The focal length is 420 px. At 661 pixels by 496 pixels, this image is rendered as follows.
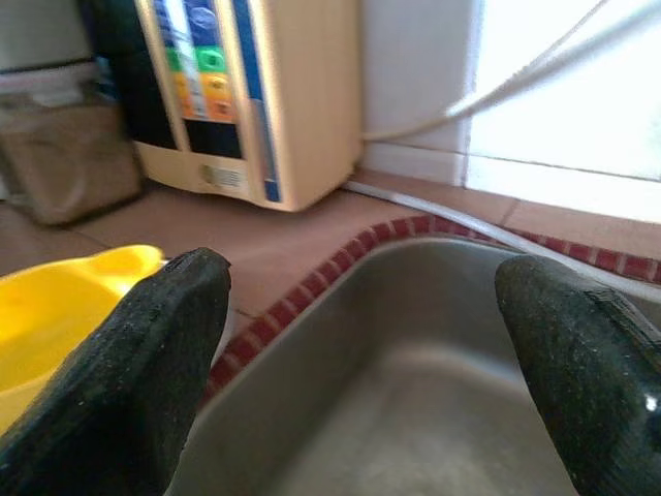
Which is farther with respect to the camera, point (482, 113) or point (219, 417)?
point (482, 113)

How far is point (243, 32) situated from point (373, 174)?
0.223 meters

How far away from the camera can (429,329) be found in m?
0.407

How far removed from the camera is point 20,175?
0.383 metres

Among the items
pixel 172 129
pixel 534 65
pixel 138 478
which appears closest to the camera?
pixel 138 478

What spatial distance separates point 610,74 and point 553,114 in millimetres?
49

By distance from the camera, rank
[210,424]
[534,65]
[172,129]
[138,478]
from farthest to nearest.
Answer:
[172,129], [534,65], [210,424], [138,478]

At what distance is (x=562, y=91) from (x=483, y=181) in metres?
0.106

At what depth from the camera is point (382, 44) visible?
41.5 cm

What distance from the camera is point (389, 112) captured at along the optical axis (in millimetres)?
442

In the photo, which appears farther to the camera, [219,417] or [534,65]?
[534,65]

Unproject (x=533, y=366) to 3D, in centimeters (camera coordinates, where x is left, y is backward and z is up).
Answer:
(-4.2, -8.3, -2.6)

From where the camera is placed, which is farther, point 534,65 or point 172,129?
point 172,129

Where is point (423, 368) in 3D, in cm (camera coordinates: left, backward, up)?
(-9.7, -41.1, -13.0)

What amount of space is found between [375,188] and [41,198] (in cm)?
32.6

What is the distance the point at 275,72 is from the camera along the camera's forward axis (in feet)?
1.009

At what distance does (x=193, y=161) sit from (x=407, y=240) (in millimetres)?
219

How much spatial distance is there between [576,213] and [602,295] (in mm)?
354

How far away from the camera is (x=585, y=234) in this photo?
345 millimetres

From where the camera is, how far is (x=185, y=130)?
38.4 centimetres

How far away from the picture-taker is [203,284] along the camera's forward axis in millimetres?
82

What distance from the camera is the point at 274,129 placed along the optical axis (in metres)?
0.330

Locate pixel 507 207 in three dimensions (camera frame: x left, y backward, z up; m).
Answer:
(-0.173, -0.392, 0.032)
